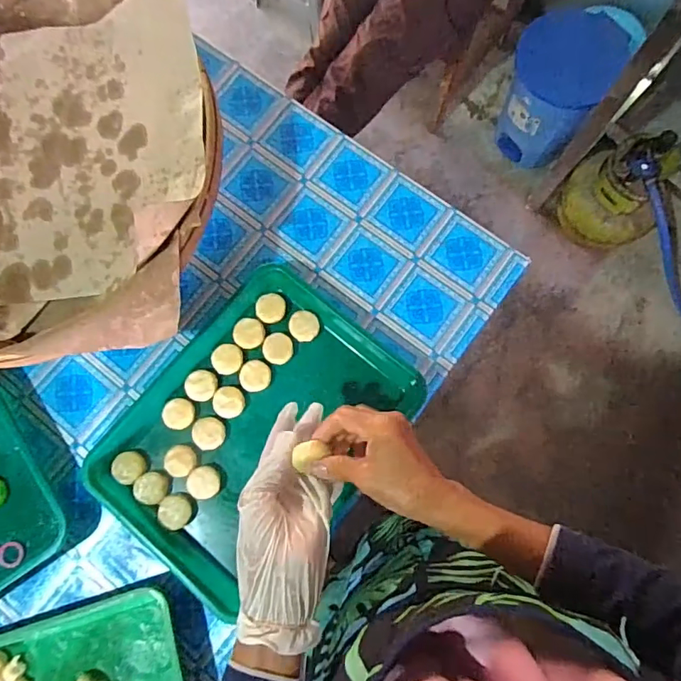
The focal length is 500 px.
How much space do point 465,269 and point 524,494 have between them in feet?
2.846

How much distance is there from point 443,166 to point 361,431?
1.266 m

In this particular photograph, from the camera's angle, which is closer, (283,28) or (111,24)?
(111,24)

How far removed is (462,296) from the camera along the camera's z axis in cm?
67.1

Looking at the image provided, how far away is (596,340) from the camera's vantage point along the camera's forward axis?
1383 mm

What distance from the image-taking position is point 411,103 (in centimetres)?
153.8

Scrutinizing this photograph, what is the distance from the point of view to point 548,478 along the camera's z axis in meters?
1.315

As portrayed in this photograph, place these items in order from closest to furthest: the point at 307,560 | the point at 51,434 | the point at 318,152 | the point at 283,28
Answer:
the point at 307,560 < the point at 51,434 < the point at 318,152 < the point at 283,28

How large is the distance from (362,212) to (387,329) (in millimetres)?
174

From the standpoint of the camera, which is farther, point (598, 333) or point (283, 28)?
point (283, 28)

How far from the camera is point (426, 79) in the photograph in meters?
1.494

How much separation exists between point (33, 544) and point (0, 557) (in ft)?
0.126

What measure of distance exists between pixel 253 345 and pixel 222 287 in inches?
3.86

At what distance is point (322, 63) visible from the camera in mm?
1131

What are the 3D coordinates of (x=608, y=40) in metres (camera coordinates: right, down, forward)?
(0.673, -0.751, 1.242)

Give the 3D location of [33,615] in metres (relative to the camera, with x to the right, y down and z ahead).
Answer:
(-0.378, 0.338, 0.609)

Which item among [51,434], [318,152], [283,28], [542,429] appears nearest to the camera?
[51,434]

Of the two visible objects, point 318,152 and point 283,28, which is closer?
point 318,152

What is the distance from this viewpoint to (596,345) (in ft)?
4.537

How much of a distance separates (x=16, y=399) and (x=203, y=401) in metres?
0.248

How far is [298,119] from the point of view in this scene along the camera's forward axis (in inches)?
28.91

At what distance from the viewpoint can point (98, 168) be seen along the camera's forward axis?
59.1 centimetres

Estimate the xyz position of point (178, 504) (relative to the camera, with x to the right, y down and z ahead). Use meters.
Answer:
(-0.200, 0.203, 0.614)
